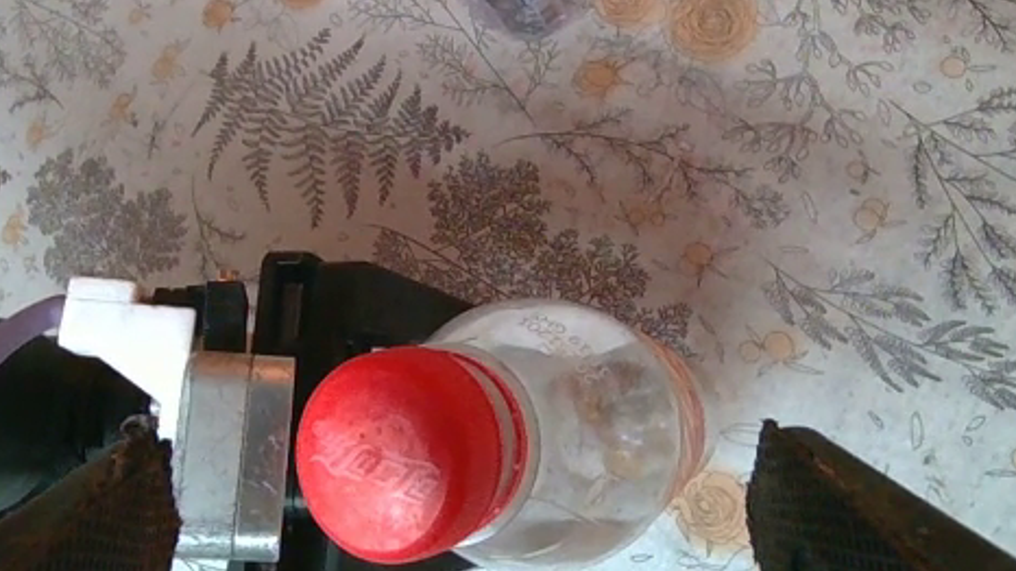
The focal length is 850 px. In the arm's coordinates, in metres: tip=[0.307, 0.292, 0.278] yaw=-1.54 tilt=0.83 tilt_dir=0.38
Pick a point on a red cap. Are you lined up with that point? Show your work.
Red cap: pixel (400, 456)
Going straight down, the gripper lands at: (697, 455)
Offset right in the image ≈ -0.018 m
Offset up in the image ≈ 0.002 m
Image right, in the arm's axes = (cos(yaw), sin(yaw)) = (cos(-1.54), sin(-1.54)) = (0.031, -1.000)
Image up, in the arm's axes = (-sin(yaw), cos(yaw)) = (1.000, 0.031)
Move = offset right · image right + offset up · image up = -0.018 · (0.031, -1.000) + 0.002 · (1.000, 0.031) = (0.001, 0.018) m
Target = tip + move = (0.307, 0.292) + (0.001, 0.018) = (0.308, 0.310) m
Length of the move = √(0.001² + 0.018²) = 0.018 m
Lined up (within 0.02 m)? 0.018 < 0.02, so yes
